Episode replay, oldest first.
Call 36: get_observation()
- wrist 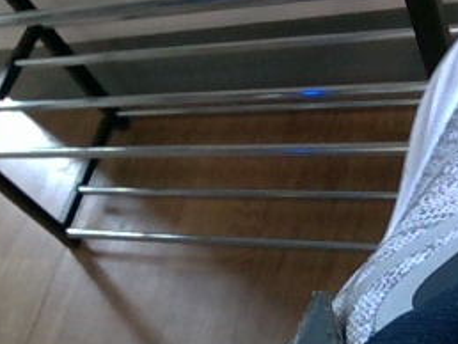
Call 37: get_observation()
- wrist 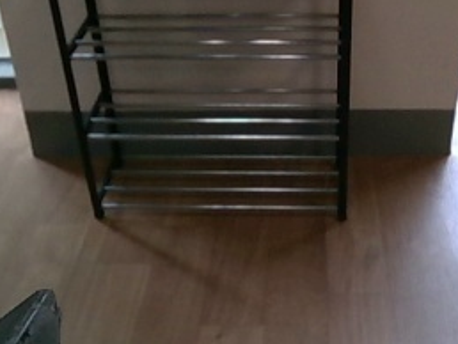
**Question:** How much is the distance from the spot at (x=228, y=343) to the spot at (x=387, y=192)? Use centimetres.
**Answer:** 49.5 cm

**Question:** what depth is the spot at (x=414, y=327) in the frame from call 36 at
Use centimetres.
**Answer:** 7.9 cm

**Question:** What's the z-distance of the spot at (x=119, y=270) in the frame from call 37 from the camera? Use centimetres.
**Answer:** 124.2 cm

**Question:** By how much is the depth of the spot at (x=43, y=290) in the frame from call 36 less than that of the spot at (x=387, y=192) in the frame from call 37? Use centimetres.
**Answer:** 46.5 cm

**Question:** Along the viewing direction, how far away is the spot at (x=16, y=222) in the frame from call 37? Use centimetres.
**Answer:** 138.7 cm

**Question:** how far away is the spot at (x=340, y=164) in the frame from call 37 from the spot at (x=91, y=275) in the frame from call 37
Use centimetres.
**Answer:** 50.5 cm

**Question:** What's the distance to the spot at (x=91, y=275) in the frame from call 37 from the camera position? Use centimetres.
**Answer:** 123.9 cm

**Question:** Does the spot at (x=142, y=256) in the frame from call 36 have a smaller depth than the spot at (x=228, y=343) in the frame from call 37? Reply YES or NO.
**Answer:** YES

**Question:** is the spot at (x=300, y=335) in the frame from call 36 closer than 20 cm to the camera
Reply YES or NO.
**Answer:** YES

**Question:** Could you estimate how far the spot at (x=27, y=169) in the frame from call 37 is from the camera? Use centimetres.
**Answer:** 154.5 cm

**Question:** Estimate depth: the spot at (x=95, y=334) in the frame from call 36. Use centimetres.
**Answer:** 85.7 cm

